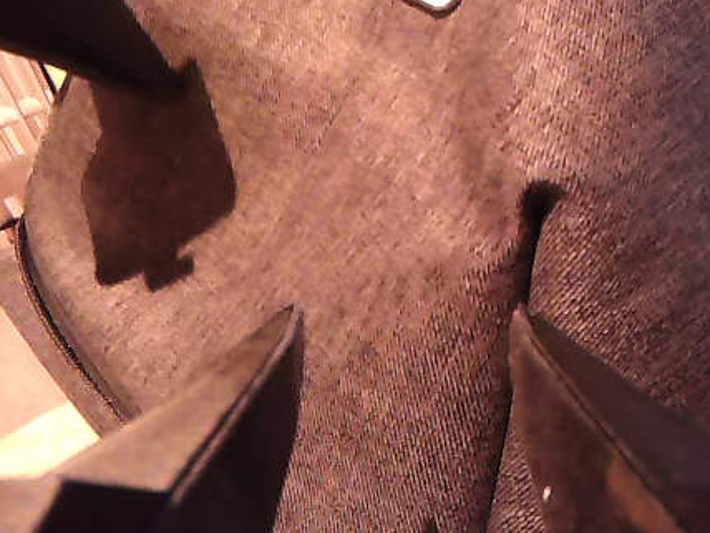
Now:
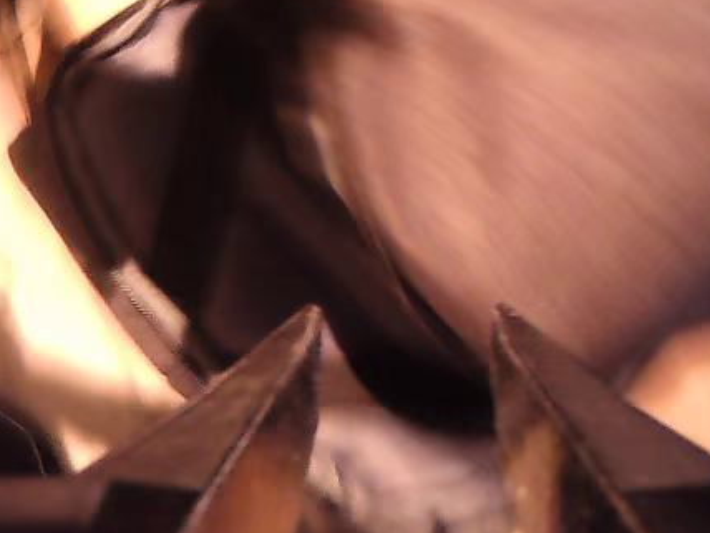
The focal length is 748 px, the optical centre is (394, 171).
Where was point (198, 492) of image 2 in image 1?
on the gripper
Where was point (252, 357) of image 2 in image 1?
on the gripper
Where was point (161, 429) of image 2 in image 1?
on the gripper
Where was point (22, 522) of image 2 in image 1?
on the gripper
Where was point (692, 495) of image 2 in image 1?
on the gripper
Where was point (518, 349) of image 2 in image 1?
on the gripper
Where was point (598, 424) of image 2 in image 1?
on the gripper
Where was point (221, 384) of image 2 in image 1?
on the gripper
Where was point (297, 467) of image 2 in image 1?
on the gripper
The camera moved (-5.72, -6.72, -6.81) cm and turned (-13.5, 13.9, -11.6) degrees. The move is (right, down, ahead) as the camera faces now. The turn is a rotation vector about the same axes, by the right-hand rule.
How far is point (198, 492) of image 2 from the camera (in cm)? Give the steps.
Match in image 1: it moves with the camera, so can't triangulate
Depth ≈ 7.4 cm
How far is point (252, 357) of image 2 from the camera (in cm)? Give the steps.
Match in image 1: it moves with the camera, so can't triangulate
Depth ≈ 10.8 cm
